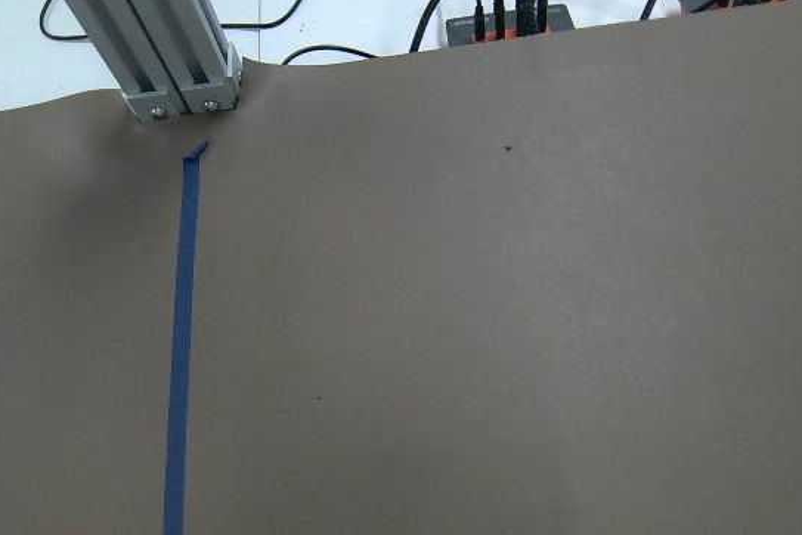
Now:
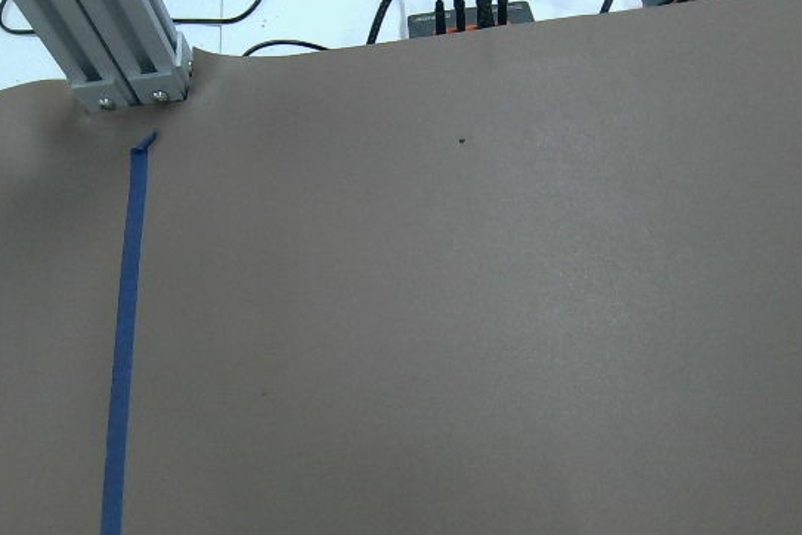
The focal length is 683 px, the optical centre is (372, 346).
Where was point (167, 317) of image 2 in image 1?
[222, 323]
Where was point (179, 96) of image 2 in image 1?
[229, 106]
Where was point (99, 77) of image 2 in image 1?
[153, 88]
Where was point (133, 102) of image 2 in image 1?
[184, 112]
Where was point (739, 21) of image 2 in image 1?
[784, 26]
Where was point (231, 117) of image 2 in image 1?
[279, 126]
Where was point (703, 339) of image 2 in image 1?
[752, 345]
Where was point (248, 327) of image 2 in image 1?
[302, 333]
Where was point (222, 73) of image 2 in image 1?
[270, 82]
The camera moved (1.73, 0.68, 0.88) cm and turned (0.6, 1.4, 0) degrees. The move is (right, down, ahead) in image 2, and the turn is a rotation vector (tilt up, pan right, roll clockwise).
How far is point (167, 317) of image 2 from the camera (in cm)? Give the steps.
Same point in image 1: (222, 323)
Lens distortion: small
Corrected for the turn = (222, 323) rotated by (-0.6, -1.4, 0) degrees = (204, 330)
Parallax in x = 204 - 167 = 37 px
Pixels from centre = 204 - 372 = -168 px
Depth = (focal length * move right - pixels from centre * move ahead) / parallax = (683 * 1.73 - (-168) * 0.88) / 37 = (1181.59 - (-147.84)) / 37 = 1329.43 / 37 = 35.9 cm
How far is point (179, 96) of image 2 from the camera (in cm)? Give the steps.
Same point in image 1: (229, 106)
Lens distortion: small
Corrected for the turn = (229, 106) rotated by (-0.6, -1.4, 0) degrees = (212, 113)
Parallax in x = 212 - 179 = 33 px
Pixels from centre = 212 - 372 = -160 px
Depth = (focal length * move right - pixels from centre * move ahead) / parallax = (683 * 1.73 - (-160) * 0.88) / 33 = (1181.59 - (-140.8)) / 33 = 1322.39 / 33 = 40.1 cm
